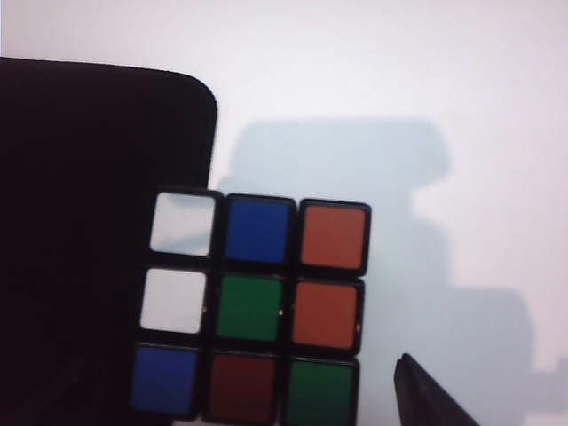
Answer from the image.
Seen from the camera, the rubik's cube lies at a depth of 10 cm.
